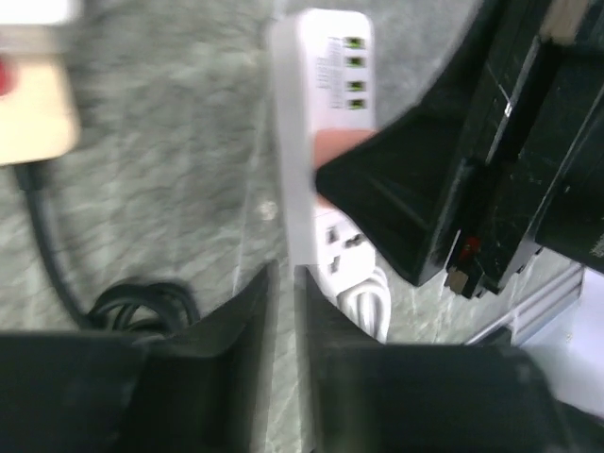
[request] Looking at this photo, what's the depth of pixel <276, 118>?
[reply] 21.5 cm
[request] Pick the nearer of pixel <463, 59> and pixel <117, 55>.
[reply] Pixel <463, 59>
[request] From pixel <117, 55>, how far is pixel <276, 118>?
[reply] 8.6 cm
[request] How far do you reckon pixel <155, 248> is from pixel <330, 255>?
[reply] 10.0 cm
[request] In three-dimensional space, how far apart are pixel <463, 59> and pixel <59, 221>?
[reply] 18.1 cm
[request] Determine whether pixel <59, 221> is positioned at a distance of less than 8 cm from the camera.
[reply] No
